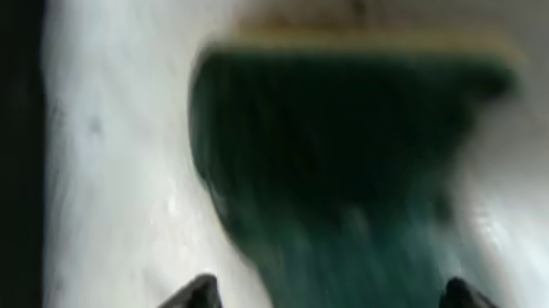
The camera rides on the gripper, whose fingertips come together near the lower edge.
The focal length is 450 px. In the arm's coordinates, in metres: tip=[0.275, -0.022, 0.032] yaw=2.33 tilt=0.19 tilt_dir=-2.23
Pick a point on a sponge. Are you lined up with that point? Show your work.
Sponge: pixel (356, 127)
Where the gripper would land: (329, 240)
Gap right in the picture: about 0.006 m
Gap up in the picture: about 0.033 m
Picture right, in the arm's axes = (cos(yaw), sin(yaw)) = (cos(2.33), sin(2.33)) = (-0.688, 0.725)
Picture up, in the arm's axes = (-sin(yaw), cos(yaw)) = (-0.725, -0.688)
Move = gap right * picture right + gap up * picture up = 0.006 * (-0.688, 0.725) + 0.033 * (-0.725, -0.688) = (-0.028, -0.018) m
Goal = tip + move = (0.275, -0.022) + (-0.028, -0.018) = (0.247, -0.040) m
Distance to move = sqrt((-0.028)^2 + (-0.018)^2) = 0.033 m
Lined up (within 0.02 m)? 0.033 >= 0.02, so no
